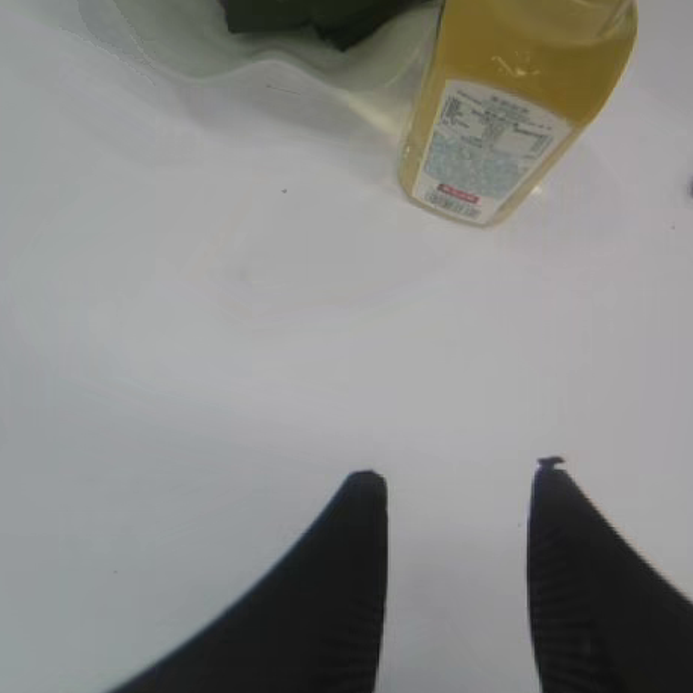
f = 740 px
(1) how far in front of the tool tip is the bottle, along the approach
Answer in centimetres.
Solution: In the pointing direction, the distance still to close between the jaws and the bottle is 13.3 cm.
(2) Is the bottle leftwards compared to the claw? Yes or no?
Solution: no
